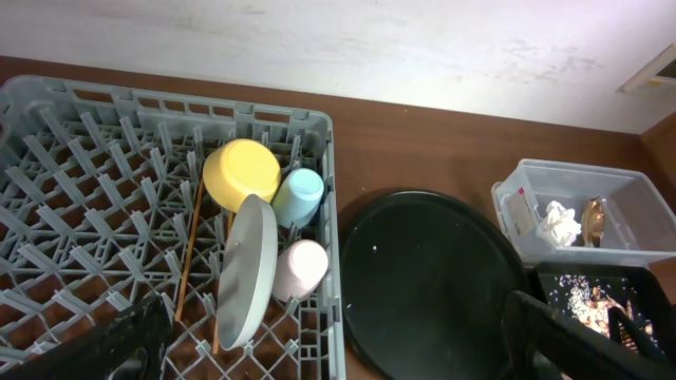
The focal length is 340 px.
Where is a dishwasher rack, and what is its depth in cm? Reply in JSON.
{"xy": [101, 221], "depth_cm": 45.9}
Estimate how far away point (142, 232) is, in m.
0.485
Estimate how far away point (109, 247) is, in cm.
48.7
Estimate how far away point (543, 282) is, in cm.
63.8
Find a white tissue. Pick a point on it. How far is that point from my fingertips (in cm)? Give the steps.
Where the fingertips would meet: pixel (335, 311), depth ≈ 9.5 cm
White tissue: pixel (560, 228), depth ≈ 66.9 cm
Ahead = object depth − fingertip depth = 66.9 − 9.5 = 57.4 cm
Right of the fingertips ≈ 43.6 cm
Down from the fingertips ≈ 4.1 cm
Total distance = √(ahead² + right² + down²) = √(57.4² + 43.6² + 4.1²) = 72.2 cm
